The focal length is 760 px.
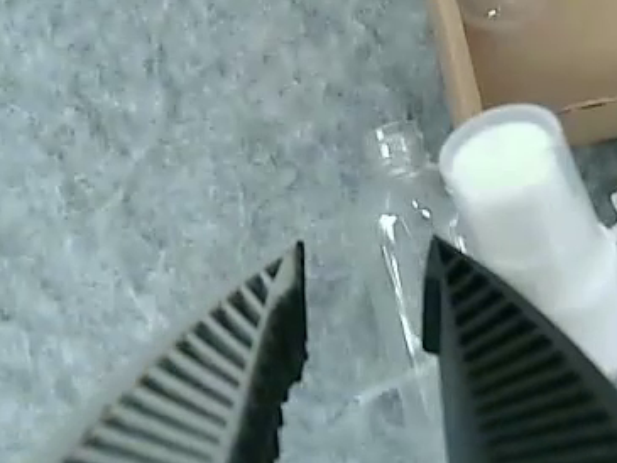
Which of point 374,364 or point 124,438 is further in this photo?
point 374,364

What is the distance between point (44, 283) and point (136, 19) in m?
0.124

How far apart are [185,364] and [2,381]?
0.253 m

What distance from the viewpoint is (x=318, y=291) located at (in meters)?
0.309

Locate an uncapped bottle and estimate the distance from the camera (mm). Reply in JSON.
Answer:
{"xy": [399, 215], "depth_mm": 307}

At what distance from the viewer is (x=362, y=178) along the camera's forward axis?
0.313 meters

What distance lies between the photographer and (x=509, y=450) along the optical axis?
8.6 centimetres

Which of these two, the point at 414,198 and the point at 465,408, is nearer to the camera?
the point at 465,408

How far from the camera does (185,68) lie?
1.130 ft

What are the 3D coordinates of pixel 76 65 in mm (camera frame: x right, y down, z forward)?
(-104, -75, 353)

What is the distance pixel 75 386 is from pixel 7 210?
3.31 inches

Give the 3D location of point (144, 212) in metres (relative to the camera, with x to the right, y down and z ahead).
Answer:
(-0.069, -0.009, 0.332)

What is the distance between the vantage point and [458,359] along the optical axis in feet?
0.344

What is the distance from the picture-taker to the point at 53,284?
0.333 m

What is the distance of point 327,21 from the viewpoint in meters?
0.333

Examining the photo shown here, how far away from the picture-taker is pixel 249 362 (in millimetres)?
106

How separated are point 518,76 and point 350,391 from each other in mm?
145
